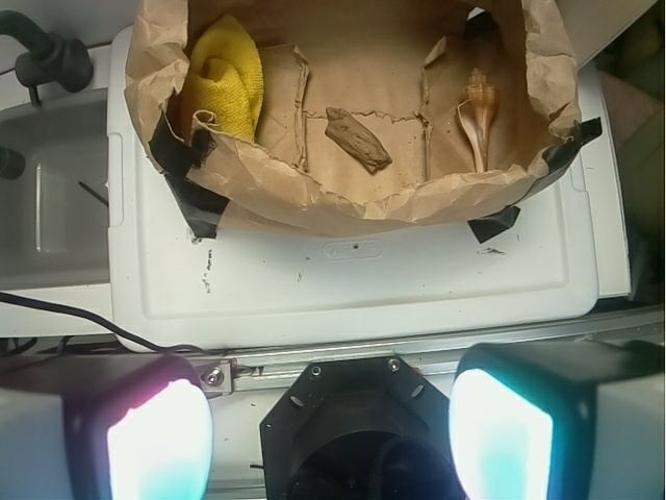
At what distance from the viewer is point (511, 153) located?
0.889 ft

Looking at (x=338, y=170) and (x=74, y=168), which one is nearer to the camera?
(x=338, y=170)

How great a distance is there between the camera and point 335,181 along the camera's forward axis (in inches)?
11.51

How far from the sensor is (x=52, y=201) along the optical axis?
378 mm

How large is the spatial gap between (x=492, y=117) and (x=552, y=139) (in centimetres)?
10.3

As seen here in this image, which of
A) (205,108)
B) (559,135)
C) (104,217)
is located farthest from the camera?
(104,217)

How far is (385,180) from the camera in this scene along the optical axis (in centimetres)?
29.3

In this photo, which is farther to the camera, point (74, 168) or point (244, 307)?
point (74, 168)

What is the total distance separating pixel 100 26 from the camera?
1.011 feet

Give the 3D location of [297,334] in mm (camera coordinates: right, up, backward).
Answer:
(-16, -67, -286)

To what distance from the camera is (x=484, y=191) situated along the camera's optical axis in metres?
0.167

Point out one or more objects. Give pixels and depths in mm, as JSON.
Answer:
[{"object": "shell", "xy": [475, 119], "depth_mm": 279}]

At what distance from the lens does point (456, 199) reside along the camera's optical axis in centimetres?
16.7

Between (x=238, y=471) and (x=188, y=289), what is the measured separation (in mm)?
159

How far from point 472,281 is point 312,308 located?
0.139 m

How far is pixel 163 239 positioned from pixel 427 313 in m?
0.232

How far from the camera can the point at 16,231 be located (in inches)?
14.67

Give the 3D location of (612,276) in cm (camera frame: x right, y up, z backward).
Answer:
(27.3, -2.0, -29.5)
